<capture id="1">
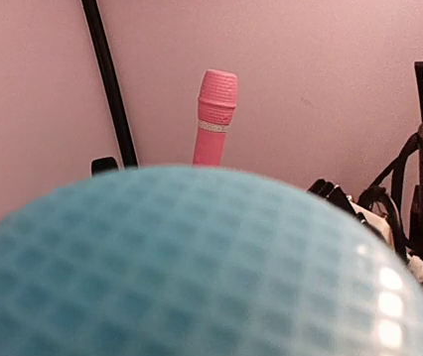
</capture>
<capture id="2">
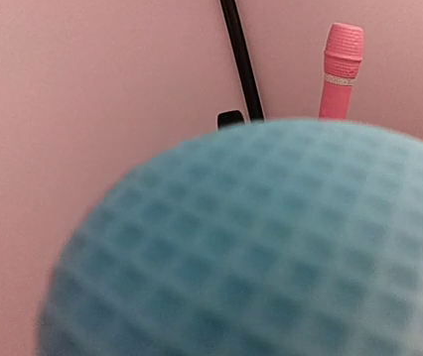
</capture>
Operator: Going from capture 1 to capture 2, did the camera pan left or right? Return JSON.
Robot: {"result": "left"}
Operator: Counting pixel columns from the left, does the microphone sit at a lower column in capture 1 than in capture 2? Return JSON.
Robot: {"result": "yes"}
